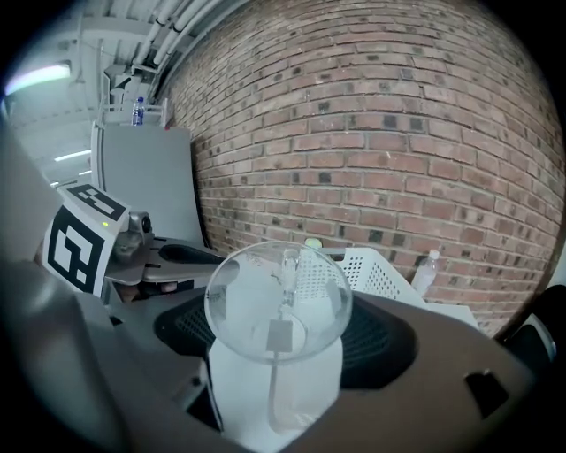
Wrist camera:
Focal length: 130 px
1. Is point x=255, y=215 or the handle @ x=289, y=270 the nearer one?
the handle @ x=289, y=270
2. Is point x=171, y=147 or point x=372, y=149 the nearer one?
point x=372, y=149
3. Is point x=401, y=161 or point x=177, y=277 the nearer one?
point x=177, y=277
4. Is point x=387, y=206 or point x=167, y=158 the nearer one?
point x=387, y=206
5. How far is it from point x=387, y=206 over to the handle @ x=289, y=270 in cm?
40cm
6. How far does point x=401, y=161 sit from point x=177, y=277 in cm?
52cm
